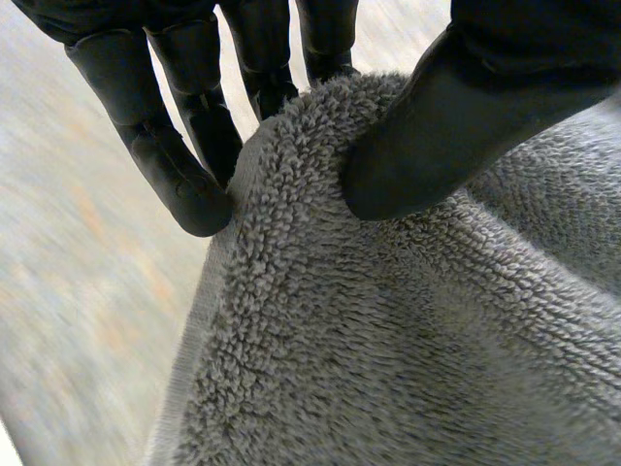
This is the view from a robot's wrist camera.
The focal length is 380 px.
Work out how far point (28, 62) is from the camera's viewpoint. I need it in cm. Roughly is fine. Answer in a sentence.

It's 56 cm away.

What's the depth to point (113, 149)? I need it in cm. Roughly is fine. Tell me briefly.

Around 57 cm.

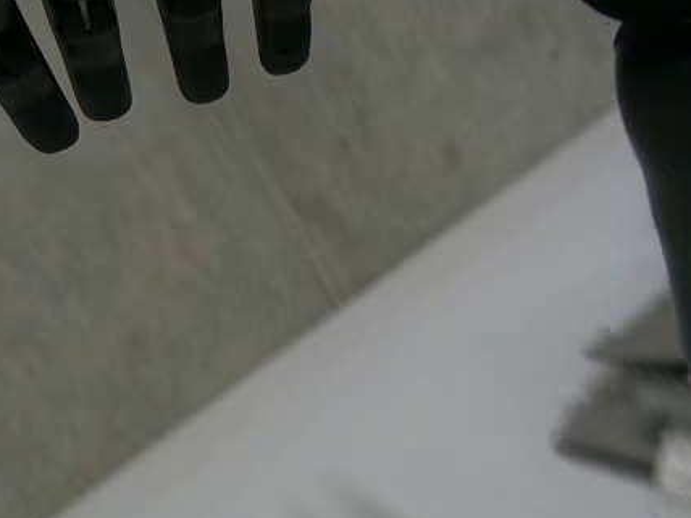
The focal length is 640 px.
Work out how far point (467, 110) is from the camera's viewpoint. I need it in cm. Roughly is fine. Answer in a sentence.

It's 77 cm away.

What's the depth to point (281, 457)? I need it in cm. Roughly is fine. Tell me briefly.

Around 46 cm.

